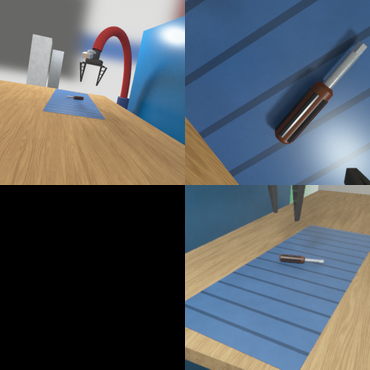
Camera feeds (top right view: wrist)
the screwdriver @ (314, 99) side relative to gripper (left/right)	right
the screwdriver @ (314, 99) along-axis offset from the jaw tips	86 mm
